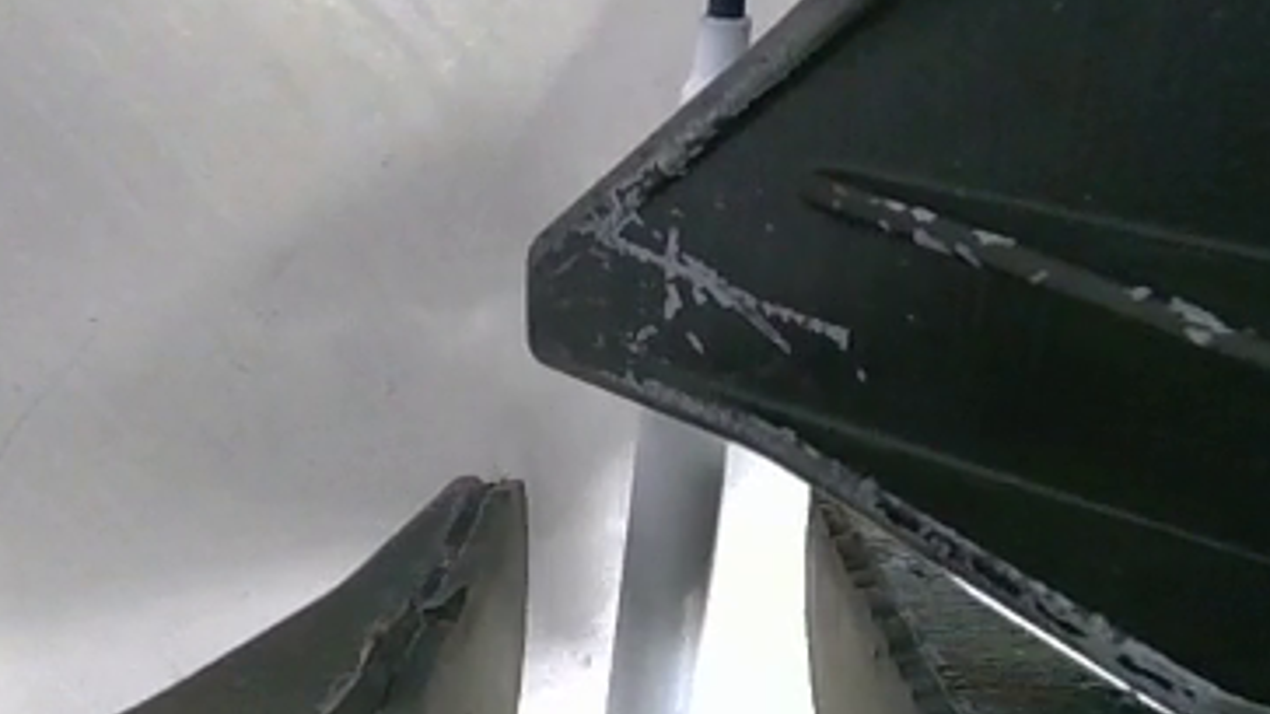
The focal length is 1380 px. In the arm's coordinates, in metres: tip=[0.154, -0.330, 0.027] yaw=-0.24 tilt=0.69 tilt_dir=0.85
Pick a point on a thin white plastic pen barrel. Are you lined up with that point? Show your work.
Thin white plastic pen barrel: pixel (680, 460)
Going straight down, the gripper lands at: (663, 509)
Error right in the picture ≈ 0.002 m
Error up in the picture ≈ 0.006 m
Picture right, in the arm's axes = (cos(yaw), sin(yaw)) = (cos(-0.24), sin(-0.24)) = (0.971, -0.238)
Picture up, in the arm's axes = (-sin(yaw), cos(yaw)) = (0.238, 0.971)
Move = error right × picture right + error up × picture up = 0.002 × (0.971, -0.238) + 0.006 × (0.238, 0.971) = (0.003, 0.005) m
New position = tip + move = (0.154, -0.330) + (0.003, 0.005) = (0.157, -0.325) m
Distance to move = √(0.003² + 0.005²) = 0.006 m
Lined up (within 0.02 m)? 0.006 < 0.02, so yes
